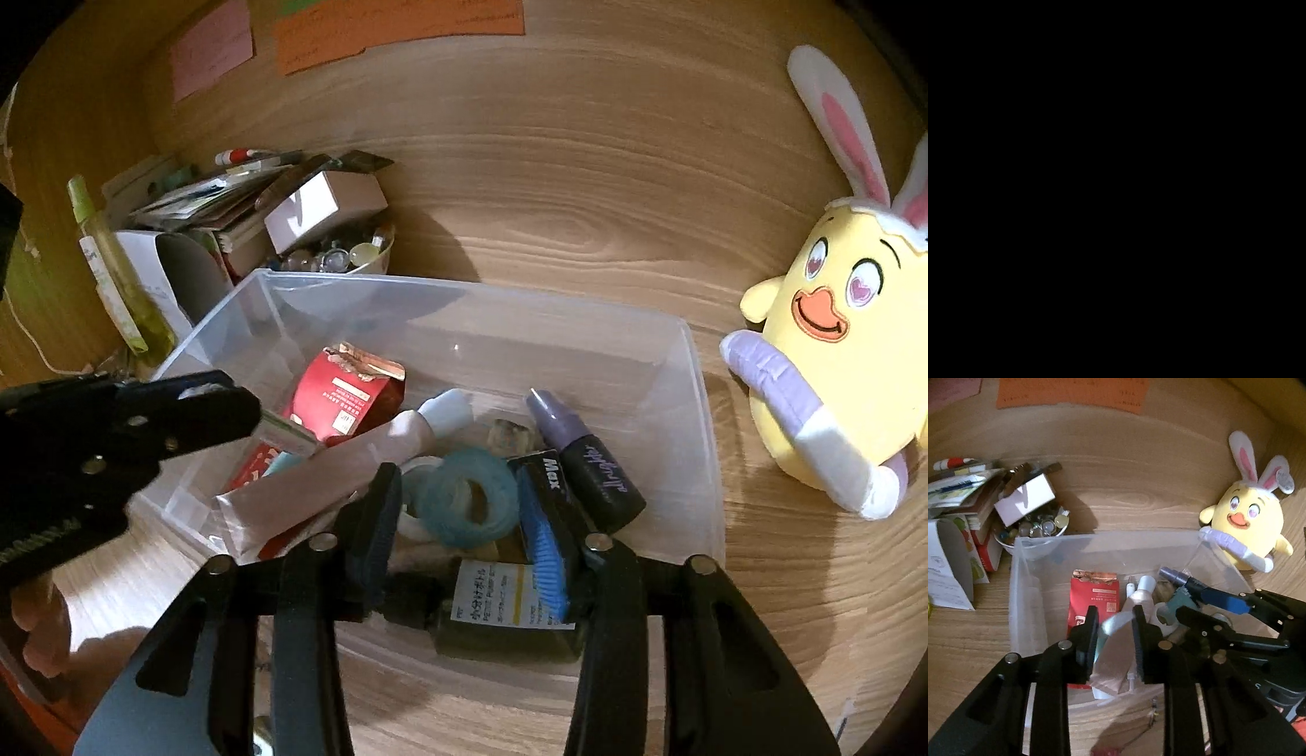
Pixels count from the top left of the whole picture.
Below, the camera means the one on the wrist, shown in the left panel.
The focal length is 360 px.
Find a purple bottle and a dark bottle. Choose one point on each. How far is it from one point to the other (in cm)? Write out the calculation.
Purple bottle: at (586, 459), depth ≈ 15.4 cm
Dark bottle: at (511, 611), depth ≈ 10.1 cm
Difference across the image ≈ 5.8 cm
Depth difference = 15.4 - 10.1 = 5.3 cm
Straight-line distance = √(difference across the image² + depth difference²) = √(5.8² + 5.3²) = 7.9 cm
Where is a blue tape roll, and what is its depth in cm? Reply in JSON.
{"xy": [467, 497], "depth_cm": 13.1}
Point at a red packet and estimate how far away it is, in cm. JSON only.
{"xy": [342, 399], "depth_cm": 18.8}
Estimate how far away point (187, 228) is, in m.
0.192
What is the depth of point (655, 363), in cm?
16.5
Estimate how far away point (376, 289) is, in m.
0.184
